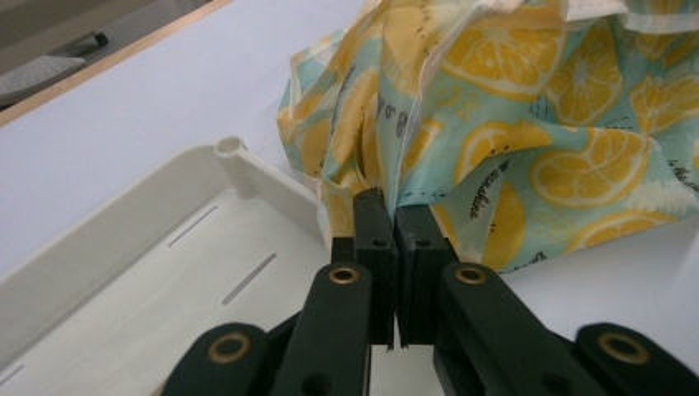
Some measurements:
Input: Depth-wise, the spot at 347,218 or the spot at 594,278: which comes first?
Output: the spot at 347,218
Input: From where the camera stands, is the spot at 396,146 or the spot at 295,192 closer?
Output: the spot at 396,146
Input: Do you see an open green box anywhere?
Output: nope
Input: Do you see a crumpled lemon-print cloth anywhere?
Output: yep
